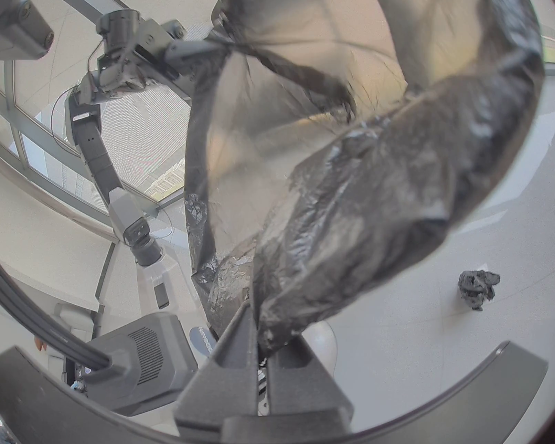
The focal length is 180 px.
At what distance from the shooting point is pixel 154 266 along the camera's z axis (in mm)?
444

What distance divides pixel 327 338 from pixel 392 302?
0.283m

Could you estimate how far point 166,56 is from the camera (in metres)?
0.122

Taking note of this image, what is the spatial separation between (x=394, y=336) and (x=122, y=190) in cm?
91.2

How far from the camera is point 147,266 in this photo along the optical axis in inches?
17.29

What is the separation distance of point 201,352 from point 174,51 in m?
0.441

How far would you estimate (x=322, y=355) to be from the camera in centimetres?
33.3

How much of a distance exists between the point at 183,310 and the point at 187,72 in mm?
455

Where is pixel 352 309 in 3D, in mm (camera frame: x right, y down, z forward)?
(245, 285, 532)

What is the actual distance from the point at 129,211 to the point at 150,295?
0.791 feet

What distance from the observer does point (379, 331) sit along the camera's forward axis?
467 mm

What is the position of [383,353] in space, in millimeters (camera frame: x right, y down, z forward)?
(325, 394, 428)

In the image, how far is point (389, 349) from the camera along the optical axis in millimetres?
423

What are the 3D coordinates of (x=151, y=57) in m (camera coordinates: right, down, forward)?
(-0.133, -0.178, 0.116)

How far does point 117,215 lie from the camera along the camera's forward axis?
0.371 meters

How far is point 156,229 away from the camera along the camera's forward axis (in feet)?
4.954

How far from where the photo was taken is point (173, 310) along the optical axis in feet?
1.165

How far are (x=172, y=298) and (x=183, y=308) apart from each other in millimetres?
51
